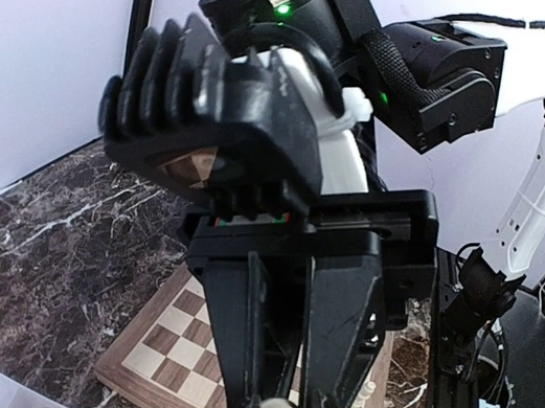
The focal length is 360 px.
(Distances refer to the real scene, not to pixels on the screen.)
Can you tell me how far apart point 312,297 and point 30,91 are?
61.9cm

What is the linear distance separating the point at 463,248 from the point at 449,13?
0.443 metres

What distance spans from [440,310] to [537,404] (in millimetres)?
230

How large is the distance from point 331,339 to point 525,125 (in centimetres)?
62.7

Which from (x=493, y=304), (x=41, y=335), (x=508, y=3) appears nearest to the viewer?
(x=41, y=335)

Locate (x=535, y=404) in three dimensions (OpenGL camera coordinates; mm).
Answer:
(399, -299, -382)

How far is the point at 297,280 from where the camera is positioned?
0.120 m

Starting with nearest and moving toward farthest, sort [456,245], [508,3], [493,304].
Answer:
[493,304]
[508,3]
[456,245]

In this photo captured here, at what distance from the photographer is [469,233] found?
0.646 metres

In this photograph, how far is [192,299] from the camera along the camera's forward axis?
0.399 metres

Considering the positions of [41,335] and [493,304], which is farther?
[493,304]

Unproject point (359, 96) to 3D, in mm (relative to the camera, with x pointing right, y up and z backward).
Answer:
(24, 30, -94)

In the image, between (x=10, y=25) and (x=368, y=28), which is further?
(x=10, y=25)

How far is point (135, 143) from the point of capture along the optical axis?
57 mm

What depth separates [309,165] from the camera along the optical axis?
0.078m

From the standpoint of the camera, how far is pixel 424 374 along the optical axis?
41.0 cm

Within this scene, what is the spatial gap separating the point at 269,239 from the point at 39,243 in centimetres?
44.6

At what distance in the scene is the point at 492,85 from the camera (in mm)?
162

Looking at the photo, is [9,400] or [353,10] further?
[9,400]

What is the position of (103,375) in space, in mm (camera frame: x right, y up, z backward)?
(-164, -162, -292)

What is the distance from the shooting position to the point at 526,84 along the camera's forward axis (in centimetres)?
19.0

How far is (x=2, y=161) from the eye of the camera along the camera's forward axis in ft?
1.614

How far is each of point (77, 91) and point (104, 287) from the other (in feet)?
1.375
